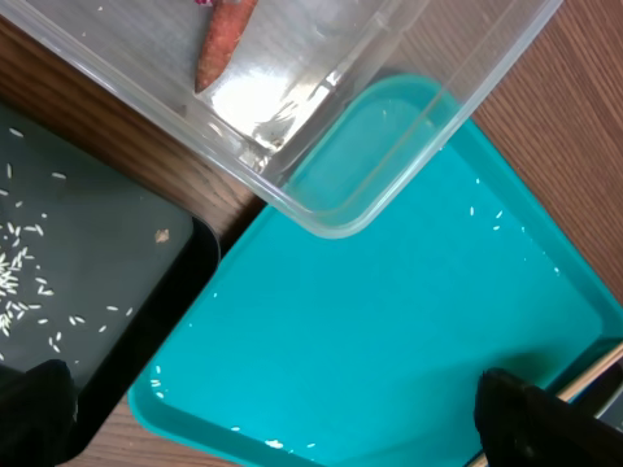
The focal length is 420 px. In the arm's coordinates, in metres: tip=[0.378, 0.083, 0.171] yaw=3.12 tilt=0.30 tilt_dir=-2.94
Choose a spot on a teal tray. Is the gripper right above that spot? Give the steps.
Teal tray: pixel (336, 339)
Where the gripper would land: (190, 181)
Offset right in the picture ≈ 0.104 m
Offset up in the picture ≈ -0.133 m
Picture right, in the arm's axes = (cos(yaw), sin(yaw)) = (cos(3.12), sin(3.12)) = (-1.000, 0.022)
Picture up, in the arm's axes = (-sin(yaw), cos(yaw)) = (-0.022, -1.000)
Move = offset right × picture right + offset up × picture up = 0.104 × (-1.000, 0.022) + (-0.133) × (-0.022, -1.000) = (-0.101, 0.135) m
New position = tip + move = (0.378, 0.083) + (-0.101, 0.135) = (0.277, 0.218) m
Length of the move = √((-0.101)² + 0.135²) = 0.169 m
Lined up (within 0.02 m)? 0.169 ≥ 0.02, so no
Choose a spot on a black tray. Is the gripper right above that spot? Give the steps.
Black tray: pixel (109, 266)
Where the gripper would land: (190, 181)
Offset right in the picture ≈ -0.052 m
Offset up in the picture ≈ -0.048 m
Picture right, in the arm's axes = (cos(yaw), sin(yaw)) = (cos(3.12), sin(3.12)) = (-1.000, 0.022)
Picture up, in the arm's axes = (-sin(yaw), cos(yaw)) = (-0.022, -1.000)
Move = offset right × picture right + offset up × picture up = -0.052 × (-1.000, 0.022) + (-0.048) × (-0.022, -1.000) = (0.053, 0.047) m
New position = tip + move = (0.378, 0.083) + (0.053, 0.047) = (0.431, 0.130) m
Length of the move = √(0.053² + 0.047²) = 0.071 m
Lined up (within 0.02 m)? 0.071 ≥ 0.02, so no
